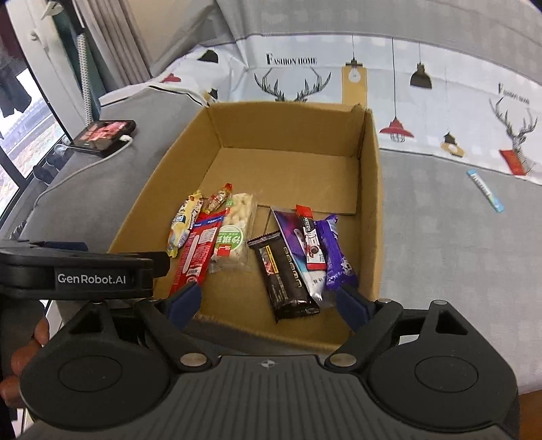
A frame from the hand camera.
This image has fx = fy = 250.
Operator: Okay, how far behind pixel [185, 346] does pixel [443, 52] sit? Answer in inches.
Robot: With pixel [185, 346] set to zero depth, pixel [443, 52] sits at 12.4 in.
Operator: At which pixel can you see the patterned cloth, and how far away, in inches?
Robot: [406, 84], 17.9 in
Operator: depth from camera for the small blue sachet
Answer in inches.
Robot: The camera is separated from the small blue sachet by 13.9 in.
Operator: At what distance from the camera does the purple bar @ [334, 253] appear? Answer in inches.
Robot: Seen from the camera, the purple bar @ [334, 253] lies at a depth of 11.2 in.
